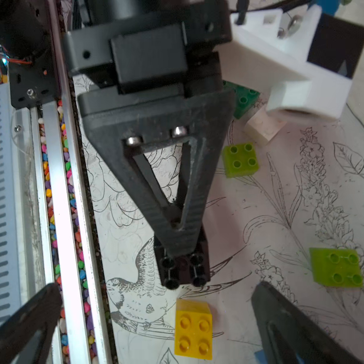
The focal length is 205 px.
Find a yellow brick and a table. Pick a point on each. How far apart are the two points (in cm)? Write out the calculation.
Yellow brick: at (193, 330), depth ≈ 17.6 cm
Table: at (342, 195), depth ≈ 22.5 cm
Offset across the image ≈ 20.2 cm
Depth offset = 22.5 − 17.6 = 4.9 cm
Distance = √(offset across the image² + depth offset²) = √(20.2² + 4.9²) = 20.8 cm
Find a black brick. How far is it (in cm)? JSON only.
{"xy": [182, 274], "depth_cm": 12.4}
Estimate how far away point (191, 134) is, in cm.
9.5
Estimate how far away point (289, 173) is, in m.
0.237
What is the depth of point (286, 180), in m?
0.236
